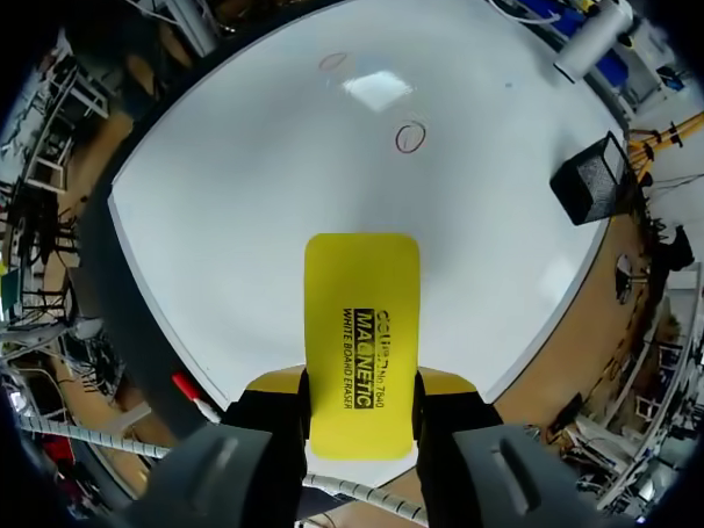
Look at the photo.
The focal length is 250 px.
Question: Looking at this photo, what's the depth of the eraser near 361,341? Roughly is fine. Write numbers in words.
Answer: four inches

Question: What's the z-distance of the spot at 292,199 from the camera? Roughly is fine. Write numbers in words.
Answer: nine inches

Question: So how far is the spot at 540,187 from the eraser near 361,341? Roughly is fine. Write numbers in words.
Answer: eleven inches

